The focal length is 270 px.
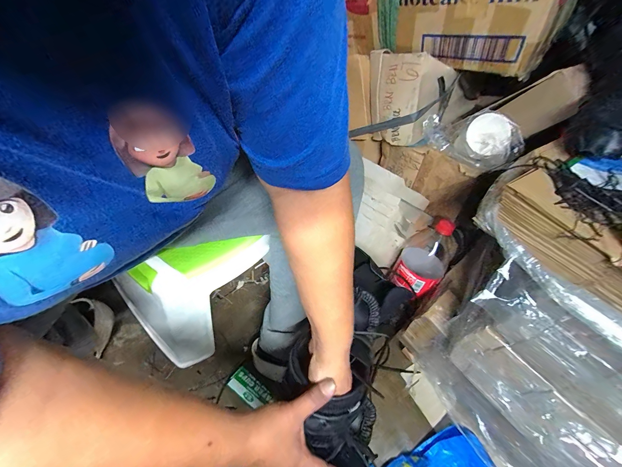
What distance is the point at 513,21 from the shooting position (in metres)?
0.398

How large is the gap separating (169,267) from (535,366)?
50.5cm

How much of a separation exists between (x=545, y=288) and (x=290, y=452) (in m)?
0.328

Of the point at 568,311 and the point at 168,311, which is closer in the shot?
the point at 568,311

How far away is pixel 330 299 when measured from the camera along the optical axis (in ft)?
1.008

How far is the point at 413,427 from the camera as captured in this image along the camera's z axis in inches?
21.76

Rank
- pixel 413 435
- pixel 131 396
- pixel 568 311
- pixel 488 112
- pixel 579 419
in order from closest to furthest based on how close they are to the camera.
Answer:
pixel 131 396 → pixel 568 311 → pixel 579 419 → pixel 488 112 → pixel 413 435

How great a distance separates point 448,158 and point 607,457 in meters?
0.456

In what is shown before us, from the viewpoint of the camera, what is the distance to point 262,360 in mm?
541

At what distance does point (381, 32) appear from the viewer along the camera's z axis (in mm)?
523

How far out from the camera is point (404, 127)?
0.550 m

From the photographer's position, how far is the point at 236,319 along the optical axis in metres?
0.629

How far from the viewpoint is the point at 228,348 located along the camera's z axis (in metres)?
0.586

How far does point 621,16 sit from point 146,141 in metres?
0.630

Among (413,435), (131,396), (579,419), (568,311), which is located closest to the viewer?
(131,396)

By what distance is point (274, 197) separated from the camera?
0.291 metres

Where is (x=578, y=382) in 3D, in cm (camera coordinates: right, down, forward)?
(30.3, 16.9, 30.7)

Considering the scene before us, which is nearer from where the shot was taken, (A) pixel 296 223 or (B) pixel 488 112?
(A) pixel 296 223

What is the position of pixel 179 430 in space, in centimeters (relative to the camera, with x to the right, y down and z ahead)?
(-10.9, 16.3, 22.5)

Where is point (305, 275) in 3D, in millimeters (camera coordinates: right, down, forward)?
(-6, 47, 309)

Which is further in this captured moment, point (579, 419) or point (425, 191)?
point (425, 191)

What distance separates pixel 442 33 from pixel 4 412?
686 mm

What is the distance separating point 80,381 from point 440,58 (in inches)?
26.23
